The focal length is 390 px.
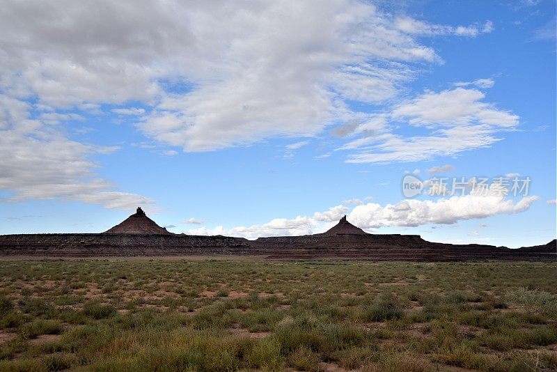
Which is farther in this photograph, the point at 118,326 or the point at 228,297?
the point at 228,297

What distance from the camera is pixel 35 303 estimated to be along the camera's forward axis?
15.2 meters

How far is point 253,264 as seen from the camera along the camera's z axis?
175ft

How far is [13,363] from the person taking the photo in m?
7.11

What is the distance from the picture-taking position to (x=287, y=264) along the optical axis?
56375 mm

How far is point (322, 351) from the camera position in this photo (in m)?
8.41

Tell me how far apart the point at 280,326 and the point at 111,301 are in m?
9.75

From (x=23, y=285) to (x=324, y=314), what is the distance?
18882mm

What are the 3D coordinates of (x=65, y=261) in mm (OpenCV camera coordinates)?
(-30914, 10979, 57094)

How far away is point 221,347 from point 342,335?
2.99m

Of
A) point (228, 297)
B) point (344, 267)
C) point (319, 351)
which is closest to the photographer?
point (319, 351)

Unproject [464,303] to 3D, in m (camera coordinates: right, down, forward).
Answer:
(6.97, 4.41, 14.77)

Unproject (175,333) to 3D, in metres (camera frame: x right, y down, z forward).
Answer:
(-2.41, 3.44, 9.17)

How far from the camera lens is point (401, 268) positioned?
148 feet

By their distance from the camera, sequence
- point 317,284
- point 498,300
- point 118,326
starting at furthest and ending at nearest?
point 317,284
point 498,300
point 118,326

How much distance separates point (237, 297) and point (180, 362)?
1097cm

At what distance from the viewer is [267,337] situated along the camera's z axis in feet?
28.8

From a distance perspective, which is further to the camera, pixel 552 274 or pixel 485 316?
pixel 552 274

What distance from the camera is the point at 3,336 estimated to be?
34.8 feet

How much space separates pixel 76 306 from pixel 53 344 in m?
7.29

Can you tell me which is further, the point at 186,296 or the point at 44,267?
the point at 44,267

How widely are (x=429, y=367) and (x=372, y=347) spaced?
74.5 inches

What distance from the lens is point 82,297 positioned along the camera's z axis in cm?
1738
